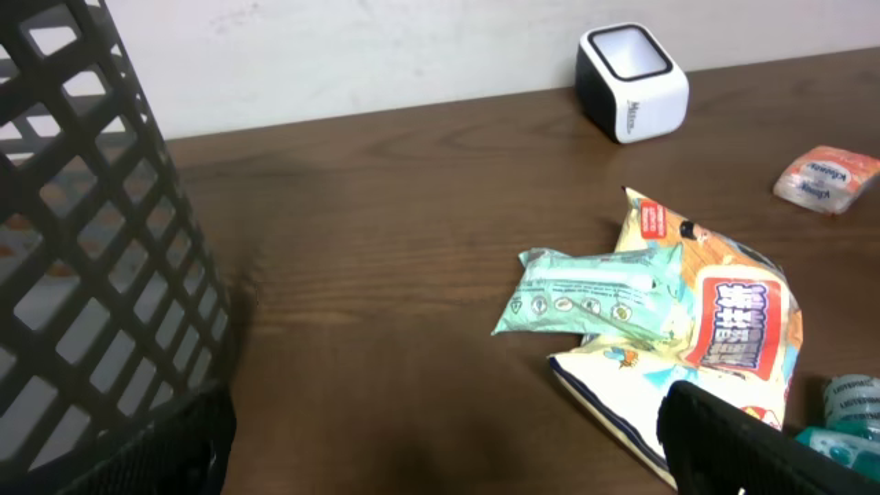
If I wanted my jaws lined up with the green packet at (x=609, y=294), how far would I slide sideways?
Roughly 0.106 meters to the right for the green packet at (x=609, y=294).
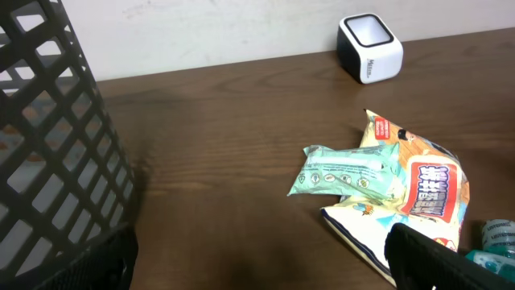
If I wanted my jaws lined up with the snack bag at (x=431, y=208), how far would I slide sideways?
Roughly 0.170 meters to the right for the snack bag at (x=431, y=208).
